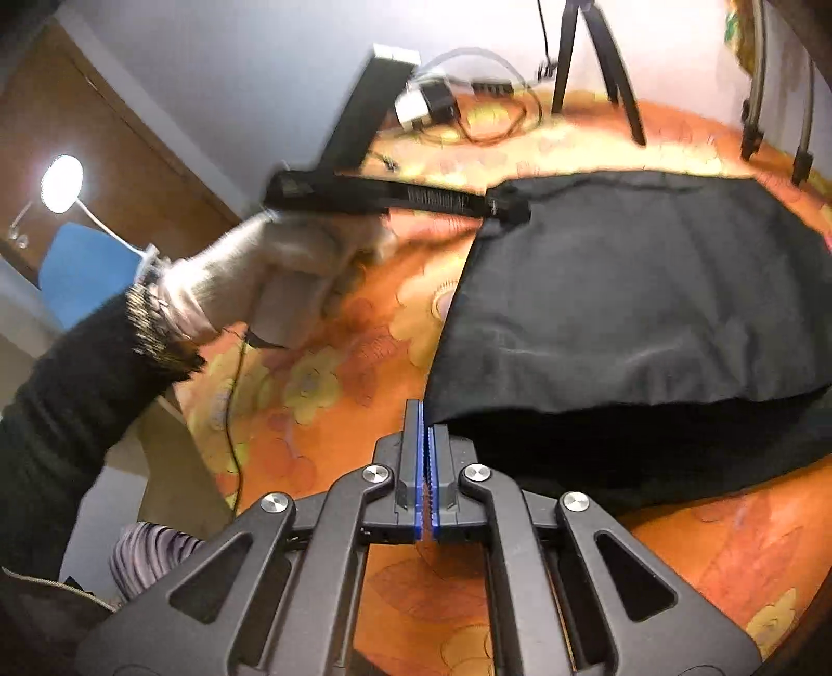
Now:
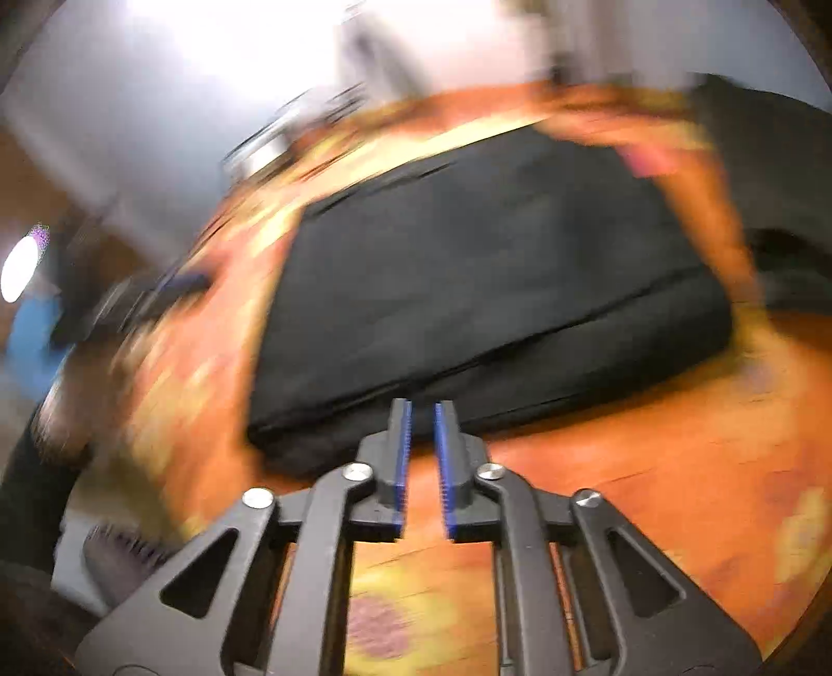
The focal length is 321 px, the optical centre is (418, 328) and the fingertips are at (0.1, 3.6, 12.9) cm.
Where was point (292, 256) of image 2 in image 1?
[499, 234]
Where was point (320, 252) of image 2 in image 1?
[536, 240]
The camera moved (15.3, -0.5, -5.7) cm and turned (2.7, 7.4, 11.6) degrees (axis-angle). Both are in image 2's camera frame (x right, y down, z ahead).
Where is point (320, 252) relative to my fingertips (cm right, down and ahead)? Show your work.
Same point in image 1: (536, 240)
Lens distortion: too large to triangulate
Estimated depth ≈ 28.8 cm
Right of the camera ≈ -9.4 cm
Down from the camera ≈ -7.2 cm
From the fingertips = (right, down, depth) - fingertips = (-9.4, -7.2, 28.8) - (0.1, 3.6, 12.9) = (-9.5, -10.8, 15.9) cm
Between the fingers? no
